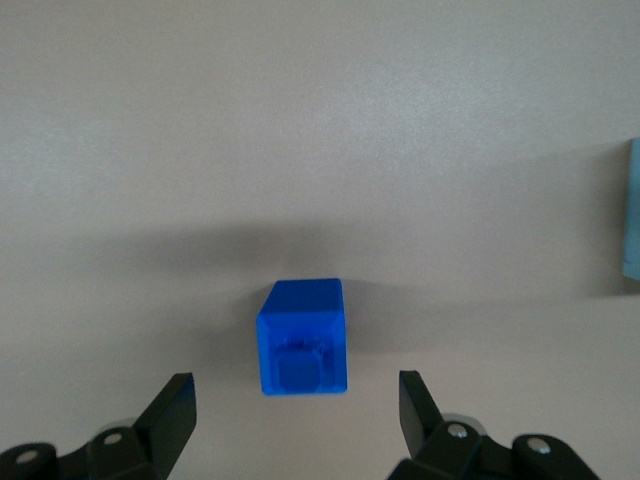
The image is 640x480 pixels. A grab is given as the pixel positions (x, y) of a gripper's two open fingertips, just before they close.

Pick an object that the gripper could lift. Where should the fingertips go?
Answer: [[246, 338], [363, 330]]

